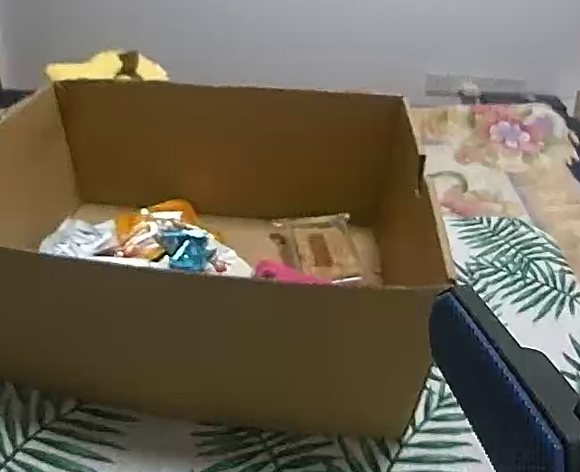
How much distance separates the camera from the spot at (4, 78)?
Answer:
2153 millimetres.
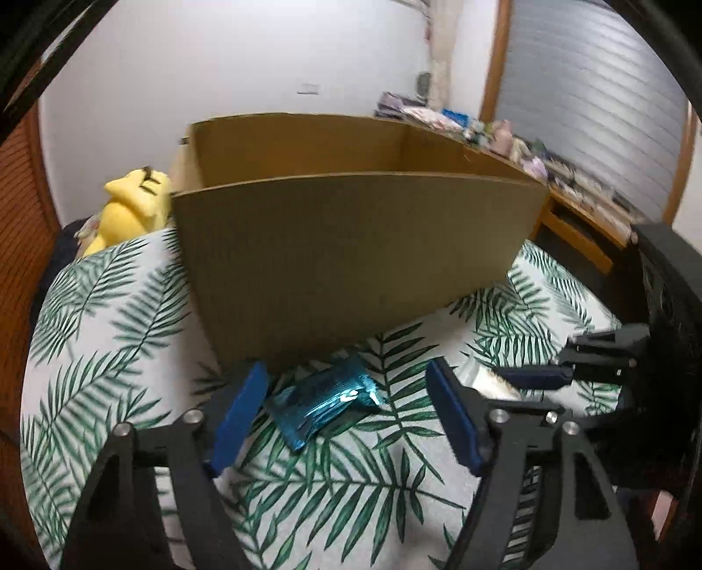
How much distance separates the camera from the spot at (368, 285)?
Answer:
146 millimetres.
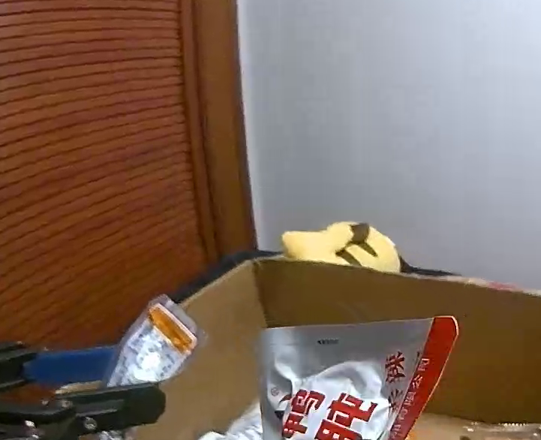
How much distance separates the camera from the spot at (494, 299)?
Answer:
299 millimetres.
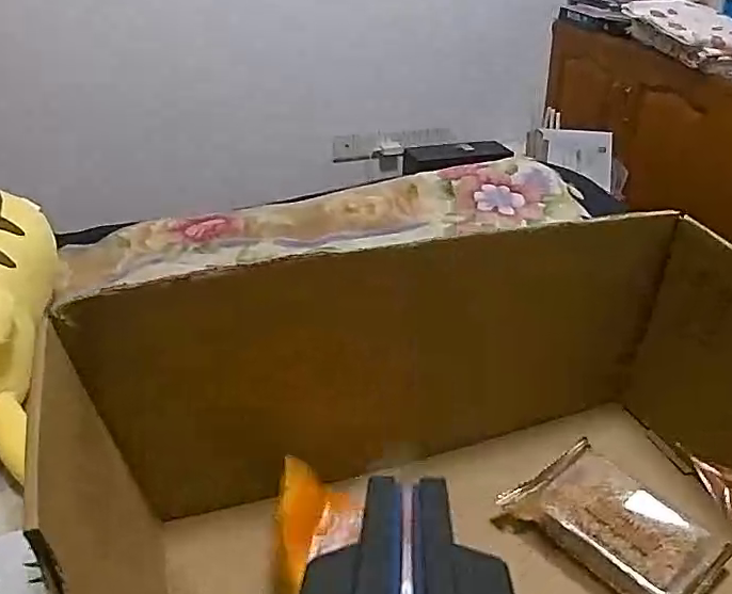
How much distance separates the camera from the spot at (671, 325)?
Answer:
327 millimetres.
